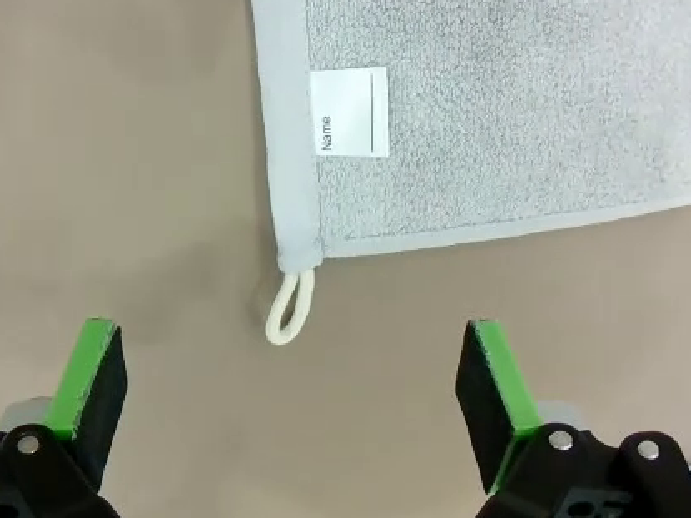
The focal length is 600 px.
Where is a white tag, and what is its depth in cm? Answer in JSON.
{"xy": [350, 97], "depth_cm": 20.7}
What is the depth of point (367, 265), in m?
0.234
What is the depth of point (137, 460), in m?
0.265
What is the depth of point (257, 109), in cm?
20.7
